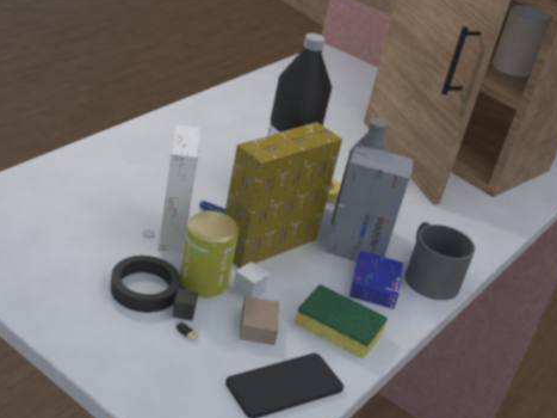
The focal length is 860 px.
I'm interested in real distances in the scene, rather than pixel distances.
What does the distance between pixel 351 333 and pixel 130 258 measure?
339 mm

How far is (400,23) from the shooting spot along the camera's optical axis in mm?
1664

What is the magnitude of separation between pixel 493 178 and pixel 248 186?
58.7 centimetres

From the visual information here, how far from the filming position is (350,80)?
1.99 m

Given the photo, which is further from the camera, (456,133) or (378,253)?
(456,133)

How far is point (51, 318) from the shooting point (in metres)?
1.17

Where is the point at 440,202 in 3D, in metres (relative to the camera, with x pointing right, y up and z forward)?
(0.297, 0.012, 1.612)

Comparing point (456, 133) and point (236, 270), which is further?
point (456, 133)

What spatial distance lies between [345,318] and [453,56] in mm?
497

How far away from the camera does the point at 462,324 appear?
86.72 inches

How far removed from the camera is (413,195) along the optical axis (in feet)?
5.30

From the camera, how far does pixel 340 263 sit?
139.8 centimetres

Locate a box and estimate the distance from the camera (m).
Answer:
[179,188], 1.272 m

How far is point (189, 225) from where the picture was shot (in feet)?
4.01

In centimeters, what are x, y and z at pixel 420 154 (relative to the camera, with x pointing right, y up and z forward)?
(26.2, 10.1, 162.3)

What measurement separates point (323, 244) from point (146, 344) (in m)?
0.39

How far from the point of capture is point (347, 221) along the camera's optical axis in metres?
1.37
